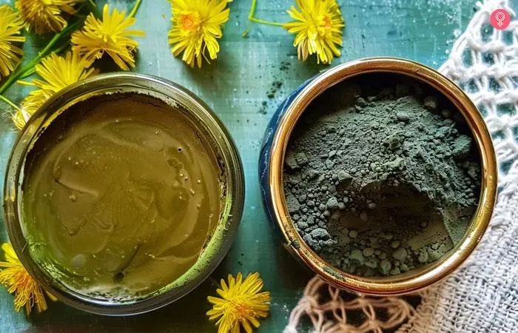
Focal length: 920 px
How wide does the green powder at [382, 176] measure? 76 mm.
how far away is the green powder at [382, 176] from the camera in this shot 330 mm.
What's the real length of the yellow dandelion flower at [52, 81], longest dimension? 36 mm.
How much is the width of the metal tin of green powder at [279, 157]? 89 mm.
